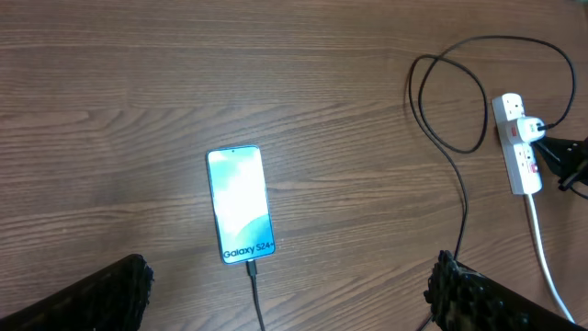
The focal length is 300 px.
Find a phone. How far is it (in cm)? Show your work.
Position in the image: (235, 168)
Opposite edges: (232, 147), (249, 258)
Apparent span = sqrt((249 - 232)**2 + (258 - 147)**2) = 112 px
Real span ~ 15.8 cm
Distance = focal length * real span / apparent span = 300 * 15.8 / 112 = 42.3 cm
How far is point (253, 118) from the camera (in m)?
0.450
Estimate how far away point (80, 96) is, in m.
0.380
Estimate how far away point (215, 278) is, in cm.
40.4
